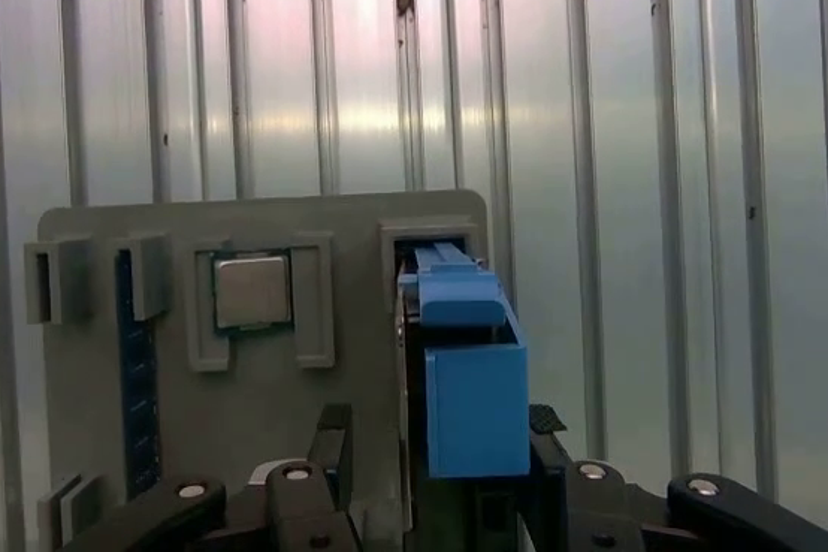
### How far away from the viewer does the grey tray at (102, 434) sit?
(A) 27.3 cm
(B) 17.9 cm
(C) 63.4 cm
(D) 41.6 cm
A

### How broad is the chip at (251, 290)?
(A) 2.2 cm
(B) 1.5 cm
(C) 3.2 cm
C

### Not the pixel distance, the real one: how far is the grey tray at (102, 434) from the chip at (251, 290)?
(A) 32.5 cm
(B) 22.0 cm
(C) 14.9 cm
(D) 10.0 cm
D

